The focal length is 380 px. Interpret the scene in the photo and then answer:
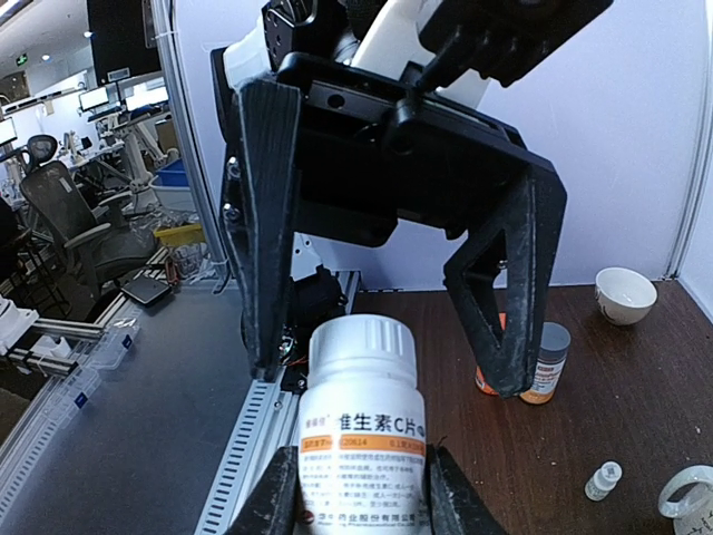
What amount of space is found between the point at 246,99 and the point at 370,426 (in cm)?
8.8

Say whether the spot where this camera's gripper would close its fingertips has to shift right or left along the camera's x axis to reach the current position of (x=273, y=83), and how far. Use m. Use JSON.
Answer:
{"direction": "left", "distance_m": 0.027}

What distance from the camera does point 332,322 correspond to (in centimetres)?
9.8

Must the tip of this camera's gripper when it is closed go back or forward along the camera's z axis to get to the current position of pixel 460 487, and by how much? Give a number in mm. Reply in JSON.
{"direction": "back", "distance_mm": 23}

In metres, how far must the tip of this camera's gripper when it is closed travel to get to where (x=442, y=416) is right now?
0.41

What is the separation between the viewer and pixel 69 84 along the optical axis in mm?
2945

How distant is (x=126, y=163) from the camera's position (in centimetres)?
116.8

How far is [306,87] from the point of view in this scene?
0.384ft

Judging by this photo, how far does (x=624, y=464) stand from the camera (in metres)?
0.34

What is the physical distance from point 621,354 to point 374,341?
586 mm

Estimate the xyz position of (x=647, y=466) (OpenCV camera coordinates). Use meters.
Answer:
(0.357, 0.251, 0.330)

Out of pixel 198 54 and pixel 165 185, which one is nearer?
pixel 198 54

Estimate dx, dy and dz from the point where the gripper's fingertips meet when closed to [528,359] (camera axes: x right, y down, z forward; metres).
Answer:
(0.049, -0.026, 0.012)

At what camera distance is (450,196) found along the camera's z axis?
0.15 m

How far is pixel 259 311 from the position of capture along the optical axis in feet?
0.27

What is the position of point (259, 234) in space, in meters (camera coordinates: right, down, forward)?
(-0.024, -0.007, 0.087)

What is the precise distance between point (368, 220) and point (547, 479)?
402 millimetres

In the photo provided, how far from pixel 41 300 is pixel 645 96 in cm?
334.3

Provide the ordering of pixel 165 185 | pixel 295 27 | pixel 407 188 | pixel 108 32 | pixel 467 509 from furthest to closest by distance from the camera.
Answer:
pixel 165 185 → pixel 108 32 → pixel 295 27 → pixel 407 188 → pixel 467 509

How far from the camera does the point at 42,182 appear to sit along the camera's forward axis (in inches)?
59.26

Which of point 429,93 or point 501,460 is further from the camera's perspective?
point 501,460

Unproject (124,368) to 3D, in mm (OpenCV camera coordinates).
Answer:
(-433, 188, 580)

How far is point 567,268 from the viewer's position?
0.71 metres

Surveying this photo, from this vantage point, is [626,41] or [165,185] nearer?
[626,41]

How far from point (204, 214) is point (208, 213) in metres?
0.01

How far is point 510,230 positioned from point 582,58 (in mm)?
592

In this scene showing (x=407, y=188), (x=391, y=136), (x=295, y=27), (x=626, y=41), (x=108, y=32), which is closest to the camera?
(x=391, y=136)
